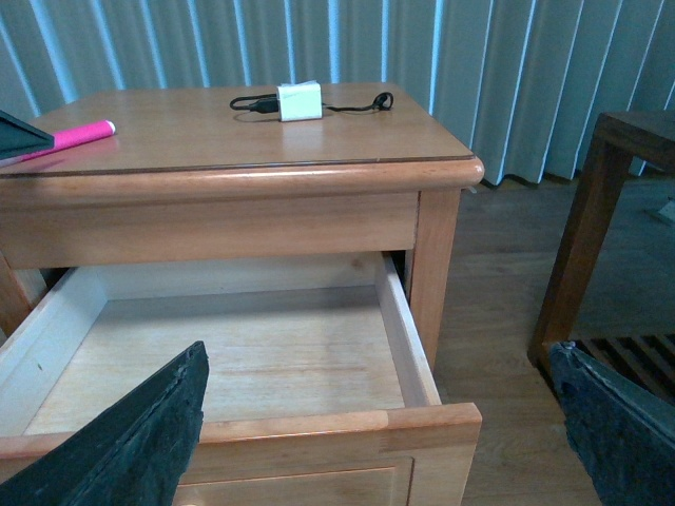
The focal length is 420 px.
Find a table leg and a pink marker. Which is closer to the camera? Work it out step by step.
Table leg: at (608, 162), depth ~ 61.4 cm
Pink marker: at (71, 137), depth ~ 40.1 cm
Compare the depths: 40.1 < 61.4
Closer: pink marker
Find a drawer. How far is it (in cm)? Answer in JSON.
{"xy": [357, 419], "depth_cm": 24.5}
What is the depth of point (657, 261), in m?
1.149
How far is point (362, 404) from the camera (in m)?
0.381
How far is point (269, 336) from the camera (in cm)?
46.0
